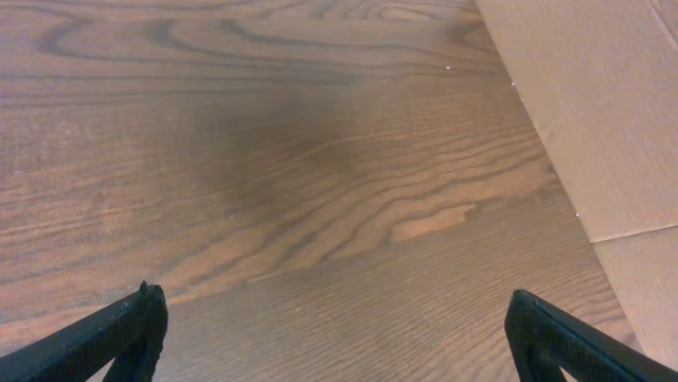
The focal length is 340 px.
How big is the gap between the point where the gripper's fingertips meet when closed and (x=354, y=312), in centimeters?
24.0

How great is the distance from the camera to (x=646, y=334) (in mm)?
411

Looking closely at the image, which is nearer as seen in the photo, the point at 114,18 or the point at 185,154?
the point at 185,154

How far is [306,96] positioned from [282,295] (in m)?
0.216

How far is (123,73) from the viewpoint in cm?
32.9

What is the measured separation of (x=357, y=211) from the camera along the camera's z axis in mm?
357

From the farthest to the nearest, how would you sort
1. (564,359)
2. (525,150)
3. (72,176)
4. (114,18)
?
(525,150), (114,18), (72,176), (564,359)

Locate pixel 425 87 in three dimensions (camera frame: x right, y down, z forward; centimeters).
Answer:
(11.7, -13.3, 44.8)

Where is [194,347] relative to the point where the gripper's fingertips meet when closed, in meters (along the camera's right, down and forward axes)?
(-0.113, 0.091, 0.178)

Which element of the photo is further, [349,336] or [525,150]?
[525,150]

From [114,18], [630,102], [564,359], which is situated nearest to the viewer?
[564,359]

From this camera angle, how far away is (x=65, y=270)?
26.4cm

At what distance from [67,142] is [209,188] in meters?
0.124

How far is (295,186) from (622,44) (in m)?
0.404

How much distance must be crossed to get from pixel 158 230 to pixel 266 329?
0.125m

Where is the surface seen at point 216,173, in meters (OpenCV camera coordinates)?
(-0.113, -0.015, 0.326)

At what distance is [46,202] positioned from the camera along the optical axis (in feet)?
0.902

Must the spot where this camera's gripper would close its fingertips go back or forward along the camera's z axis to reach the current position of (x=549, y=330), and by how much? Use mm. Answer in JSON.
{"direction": "back", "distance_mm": 18}

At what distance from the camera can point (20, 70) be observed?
30.2 cm

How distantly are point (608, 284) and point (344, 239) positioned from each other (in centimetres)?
35.7

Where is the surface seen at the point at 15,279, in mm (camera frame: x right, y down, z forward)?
(-238, 67, 253)

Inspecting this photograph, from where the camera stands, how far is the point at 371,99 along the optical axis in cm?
41.4

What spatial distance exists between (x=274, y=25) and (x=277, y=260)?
276mm

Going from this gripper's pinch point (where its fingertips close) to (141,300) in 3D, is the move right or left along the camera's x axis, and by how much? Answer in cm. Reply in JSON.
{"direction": "left", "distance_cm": 4.8}

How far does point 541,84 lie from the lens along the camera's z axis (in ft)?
1.560

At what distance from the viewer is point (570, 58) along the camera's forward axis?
438mm

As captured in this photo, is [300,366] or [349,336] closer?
[300,366]
